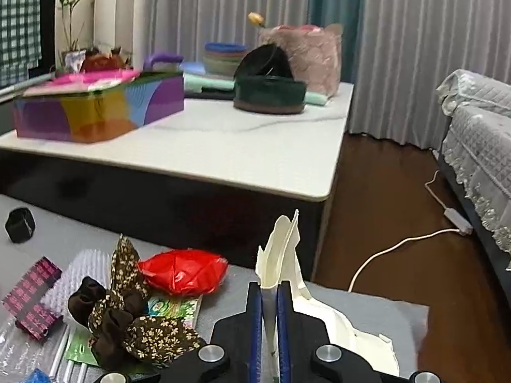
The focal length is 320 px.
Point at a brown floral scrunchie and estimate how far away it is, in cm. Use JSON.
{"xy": [124, 316], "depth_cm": 21.7}
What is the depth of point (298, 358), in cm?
7.4
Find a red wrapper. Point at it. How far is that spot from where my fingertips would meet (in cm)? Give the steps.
Where the fingertips would meet: at (270, 303), depth ≈ 12.9 cm
Red wrapper: at (183, 272), depth ≈ 27.8 cm
Ahead = object depth - fingertip depth = 27.8 - 12.9 = 14.9 cm
Right of the fingertips ≈ -7.7 cm
Down from the fingertips ≈ 1.5 cm
Straight-line distance = √(ahead² + right² + down²) = √(14.9² + (-7.7)² + 1.5²) = 16.8 cm
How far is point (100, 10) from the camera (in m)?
1.533
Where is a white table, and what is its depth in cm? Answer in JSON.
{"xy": [217, 146], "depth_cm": 38.9}
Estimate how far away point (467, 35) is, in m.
1.513
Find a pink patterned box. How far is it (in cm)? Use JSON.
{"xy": [33, 298], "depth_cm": 23.1}
